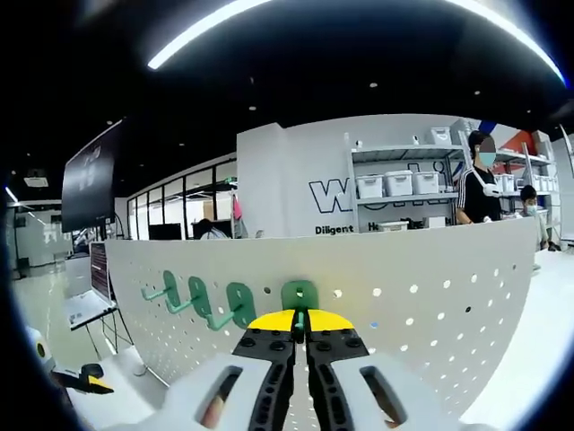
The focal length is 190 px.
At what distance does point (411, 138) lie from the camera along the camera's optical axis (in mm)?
2164

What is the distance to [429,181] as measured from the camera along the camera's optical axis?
167.3 cm

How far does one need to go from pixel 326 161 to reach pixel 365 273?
263.5 centimetres

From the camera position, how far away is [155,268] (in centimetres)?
18.0

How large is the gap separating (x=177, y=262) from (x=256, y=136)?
9.596 ft

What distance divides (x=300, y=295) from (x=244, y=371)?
0.076 metres

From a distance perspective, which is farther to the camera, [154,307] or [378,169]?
[378,169]

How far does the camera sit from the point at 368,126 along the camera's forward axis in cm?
235.8

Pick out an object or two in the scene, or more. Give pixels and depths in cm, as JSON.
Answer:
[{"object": "pegboard", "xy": [431, 296], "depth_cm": 9.8}, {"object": "green hook", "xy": [300, 294], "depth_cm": 12.1}]

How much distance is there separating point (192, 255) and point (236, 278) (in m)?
0.053

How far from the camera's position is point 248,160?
2.730 metres

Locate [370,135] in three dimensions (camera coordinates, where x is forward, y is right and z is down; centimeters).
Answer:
(235.0, 103.3, -120.9)

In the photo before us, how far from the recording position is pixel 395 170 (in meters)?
2.239

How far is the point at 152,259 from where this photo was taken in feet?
0.597

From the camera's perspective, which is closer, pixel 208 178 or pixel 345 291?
pixel 345 291

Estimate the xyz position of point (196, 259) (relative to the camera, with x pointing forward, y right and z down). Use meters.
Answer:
(0.153, -0.092, 0.036)

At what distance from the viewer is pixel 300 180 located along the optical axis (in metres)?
2.688

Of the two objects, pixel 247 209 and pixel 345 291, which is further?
pixel 247 209
